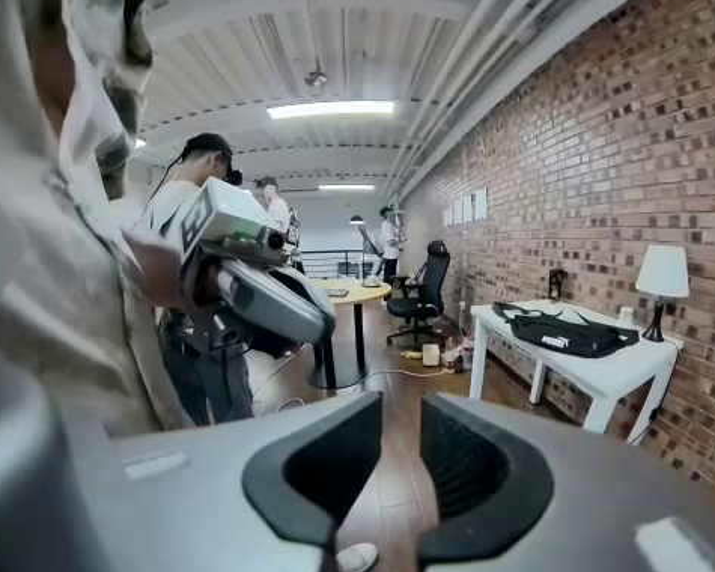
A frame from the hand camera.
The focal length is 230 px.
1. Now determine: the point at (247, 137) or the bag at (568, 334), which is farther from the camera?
The point at (247, 137)
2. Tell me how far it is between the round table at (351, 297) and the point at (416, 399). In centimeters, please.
About 85.8 centimeters
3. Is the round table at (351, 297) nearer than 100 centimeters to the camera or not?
No
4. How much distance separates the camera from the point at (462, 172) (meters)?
About 2.347 meters
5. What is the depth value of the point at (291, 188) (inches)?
About 213.6 inches
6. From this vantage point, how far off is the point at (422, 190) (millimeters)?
About 4318 millimeters
